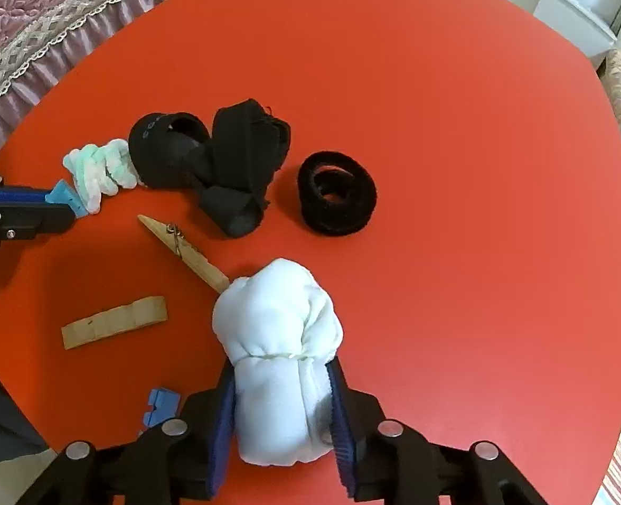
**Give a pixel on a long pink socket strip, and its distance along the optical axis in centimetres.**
I don't see the long pink socket strip anywhere in the frame.

**How far is point (245, 373) from me, looking through this camera, in centimetres?**
approx. 9.9 centimetres

**Any wooden clothespin in view? Answer yes or no.**
yes

**What's the z-distance of the clip located at (64, 198) from the camera, in centimetres?**
approx. 14.0 centimetres

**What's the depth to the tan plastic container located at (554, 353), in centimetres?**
I can't tell, because I don't see any tan plastic container.

**how far is point (360, 335) from the wooden strip located at (115, 321) in real life
Answer in centimetres.**
approx. 11.2 centimetres

**Give me the range from the camera to point (257, 126). Answer in centimetres.**
approx. 12.3 centimetres

